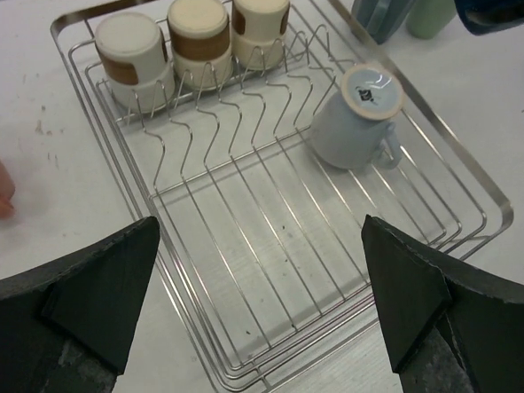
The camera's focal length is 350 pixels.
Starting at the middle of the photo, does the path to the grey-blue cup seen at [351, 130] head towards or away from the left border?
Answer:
away from
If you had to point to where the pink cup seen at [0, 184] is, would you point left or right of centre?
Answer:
left
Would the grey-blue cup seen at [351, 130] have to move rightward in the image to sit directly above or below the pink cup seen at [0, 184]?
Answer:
no
